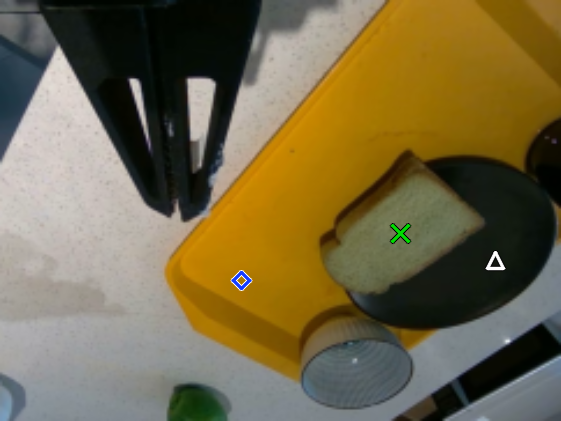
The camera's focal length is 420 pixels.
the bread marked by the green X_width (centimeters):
13
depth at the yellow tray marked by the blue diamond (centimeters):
45
